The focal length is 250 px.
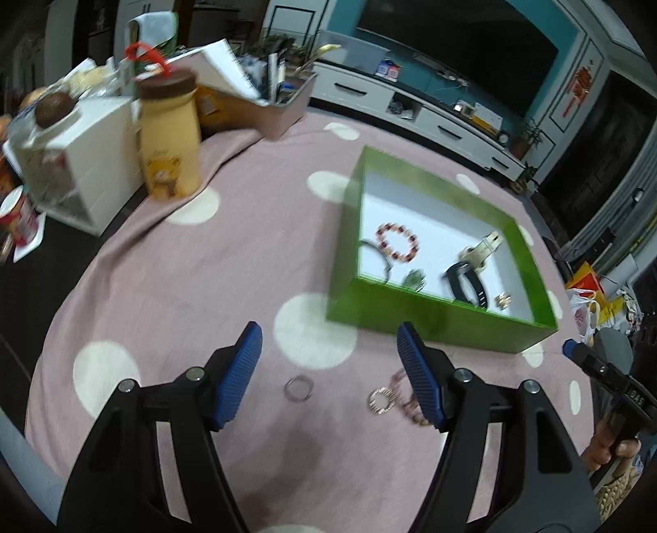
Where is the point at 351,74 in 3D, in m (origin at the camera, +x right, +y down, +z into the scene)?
(0.154, -1.268, 1.375)

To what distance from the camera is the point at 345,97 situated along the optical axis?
152.5 cm

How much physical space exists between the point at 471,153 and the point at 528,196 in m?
1.249

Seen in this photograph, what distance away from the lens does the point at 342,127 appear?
47.5 centimetres

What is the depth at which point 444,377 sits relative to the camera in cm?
7.4

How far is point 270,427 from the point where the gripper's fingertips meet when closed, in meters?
0.098

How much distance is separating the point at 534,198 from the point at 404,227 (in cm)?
305.5

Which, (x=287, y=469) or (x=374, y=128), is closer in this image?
(x=287, y=469)

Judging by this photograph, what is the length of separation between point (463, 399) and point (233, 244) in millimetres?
228

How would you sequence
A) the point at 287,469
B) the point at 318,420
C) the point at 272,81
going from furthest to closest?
the point at 272,81 > the point at 318,420 > the point at 287,469

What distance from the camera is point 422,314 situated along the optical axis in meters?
0.188

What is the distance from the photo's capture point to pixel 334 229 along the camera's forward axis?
0.288 meters

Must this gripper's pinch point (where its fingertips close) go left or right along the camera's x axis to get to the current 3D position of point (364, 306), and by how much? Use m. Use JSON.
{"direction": "right", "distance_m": 0.027}

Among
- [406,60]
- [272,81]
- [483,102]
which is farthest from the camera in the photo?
[483,102]

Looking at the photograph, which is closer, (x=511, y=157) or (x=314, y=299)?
(x=314, y=299)

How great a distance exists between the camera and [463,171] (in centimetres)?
56.6

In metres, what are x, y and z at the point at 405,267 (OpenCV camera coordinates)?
(0.088, 0.009, 0.282)

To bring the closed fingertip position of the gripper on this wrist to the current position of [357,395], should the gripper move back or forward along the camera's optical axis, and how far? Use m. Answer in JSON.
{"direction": "forward", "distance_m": 0.053}

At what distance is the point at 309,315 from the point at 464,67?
7.363 feet

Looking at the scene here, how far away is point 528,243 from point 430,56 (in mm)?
1801

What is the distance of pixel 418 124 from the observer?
1625 mm

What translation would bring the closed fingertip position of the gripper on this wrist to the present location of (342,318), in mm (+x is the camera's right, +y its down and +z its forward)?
(12, 15, 80)

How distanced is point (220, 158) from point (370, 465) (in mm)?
370

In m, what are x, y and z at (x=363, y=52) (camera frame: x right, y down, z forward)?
(0.236, -1.406, 1.266)

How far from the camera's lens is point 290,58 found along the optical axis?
1394 millimetres

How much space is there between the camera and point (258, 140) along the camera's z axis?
356mm

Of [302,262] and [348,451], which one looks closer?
[348,451]
